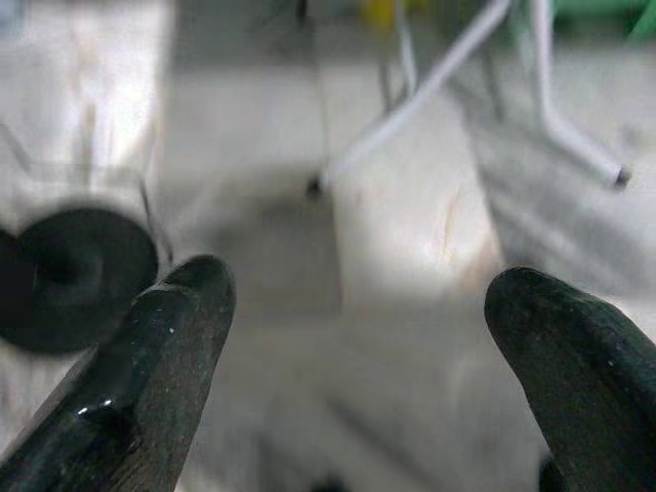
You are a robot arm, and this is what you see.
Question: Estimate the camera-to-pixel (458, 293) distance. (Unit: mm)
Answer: 766 millimeters

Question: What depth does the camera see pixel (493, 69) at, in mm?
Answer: 930 millimeters

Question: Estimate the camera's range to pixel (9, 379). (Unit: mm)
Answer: 725 millimeters

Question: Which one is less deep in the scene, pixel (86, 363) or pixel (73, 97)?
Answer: Pixel (86, 363)

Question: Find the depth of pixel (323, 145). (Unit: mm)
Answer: 869 millimeters

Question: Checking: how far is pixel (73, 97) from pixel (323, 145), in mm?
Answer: 556 millimeters

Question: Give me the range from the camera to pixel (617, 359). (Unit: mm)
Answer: 62 millimeters

